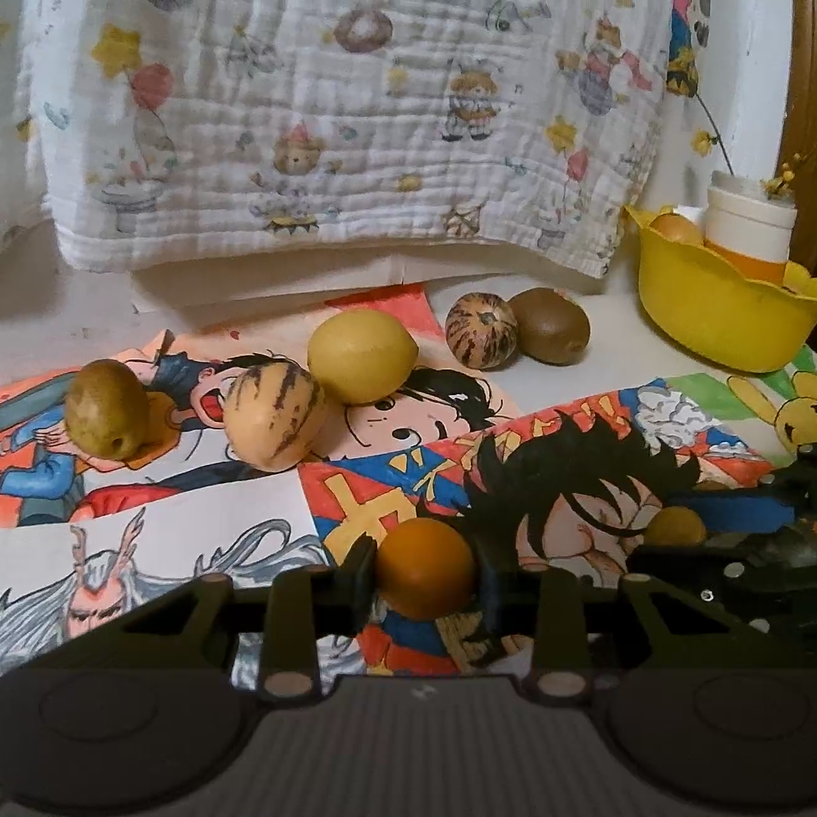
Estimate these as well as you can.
To grasp the small brown fruit at pixel column 481, row 327, what opening width is needed (metres)? Leave out the unit.
=> 0.046
Give the depth of the lemon at pixel column 362, row 352 relative to the camera. I need it in metres. Leave out the unit.
=> 0.250
Tell me the distance from the viewpoint to the small brown fruit at pixel column 481, row 327. I need it in metres. Leave out the unit.
=> 0.287
distance from camera to the cartoon-print cloth at pixel column 167, row 129 (metres)? Leave out the unit.
=> 0.175
